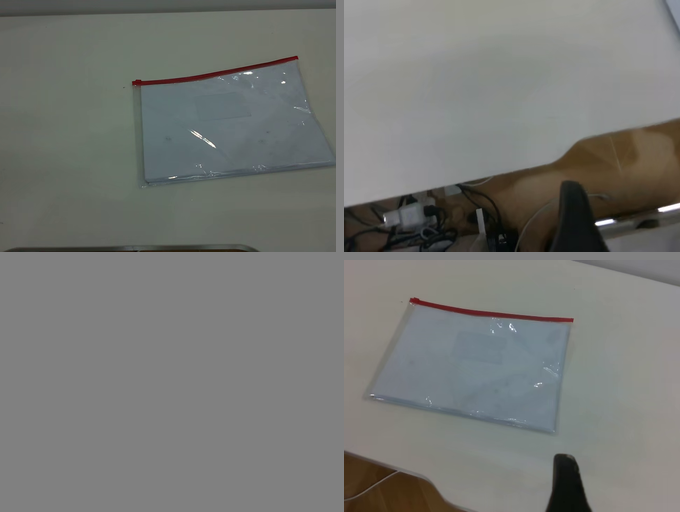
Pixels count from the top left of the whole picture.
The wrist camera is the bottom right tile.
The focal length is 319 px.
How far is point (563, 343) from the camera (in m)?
0.596
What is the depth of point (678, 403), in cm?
54.0
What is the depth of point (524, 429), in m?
0.502
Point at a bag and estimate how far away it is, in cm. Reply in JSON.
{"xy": [474, 365], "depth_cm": 56.1}
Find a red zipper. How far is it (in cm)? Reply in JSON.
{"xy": [491, 313], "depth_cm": 62.7}
